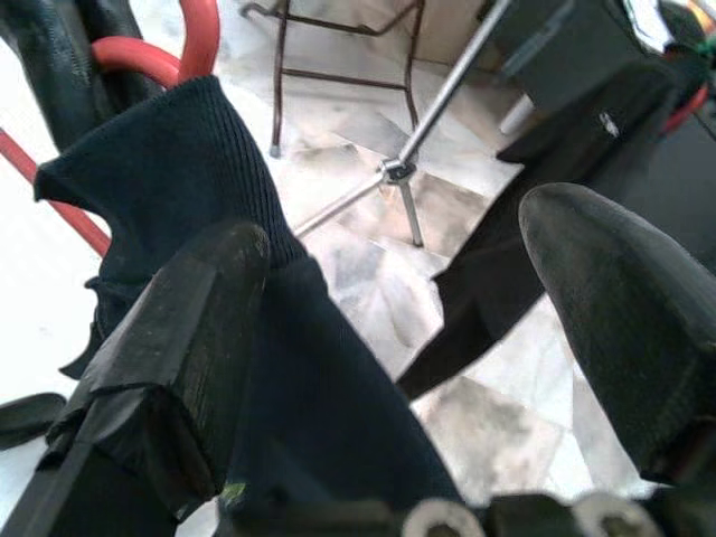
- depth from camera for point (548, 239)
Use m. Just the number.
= 0.094
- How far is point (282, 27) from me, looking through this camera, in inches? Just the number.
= 46.1
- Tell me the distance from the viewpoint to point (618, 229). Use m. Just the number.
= 0.074
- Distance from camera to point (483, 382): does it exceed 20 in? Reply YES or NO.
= YES.
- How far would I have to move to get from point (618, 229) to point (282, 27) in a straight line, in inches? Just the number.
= 50.2
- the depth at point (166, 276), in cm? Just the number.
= 7.1
